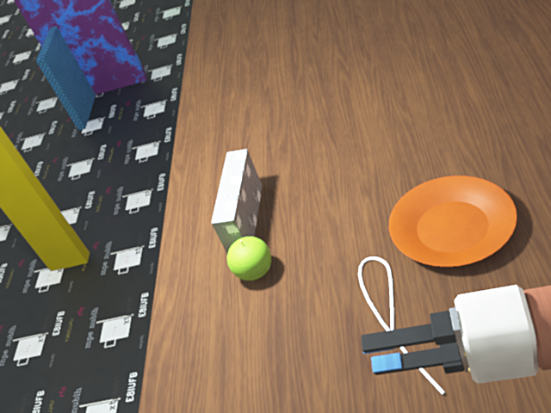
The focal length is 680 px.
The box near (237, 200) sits 108.6 cm from the camera.
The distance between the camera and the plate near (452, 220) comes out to 103.7 cm.
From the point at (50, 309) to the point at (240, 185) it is 136.7 cm.
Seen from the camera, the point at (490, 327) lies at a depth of 59.5 cm.
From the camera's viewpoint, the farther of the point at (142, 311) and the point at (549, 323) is the point at (142, 311).
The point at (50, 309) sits 223.9 cm from the camera.
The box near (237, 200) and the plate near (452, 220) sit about 33.4 cm from each other.
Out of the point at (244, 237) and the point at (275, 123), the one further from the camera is the point at (275, 123).
